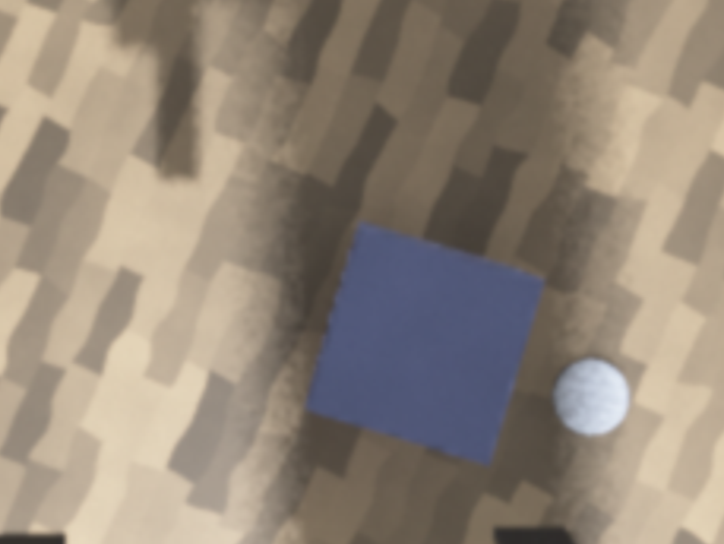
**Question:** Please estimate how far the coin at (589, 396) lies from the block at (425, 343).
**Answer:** 69 millimeters

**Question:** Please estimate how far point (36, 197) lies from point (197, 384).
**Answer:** 71 millimeters

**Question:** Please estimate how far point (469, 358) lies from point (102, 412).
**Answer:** 111 millimeters

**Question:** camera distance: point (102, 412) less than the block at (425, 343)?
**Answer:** No

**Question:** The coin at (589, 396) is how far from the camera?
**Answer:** 244 millimeters

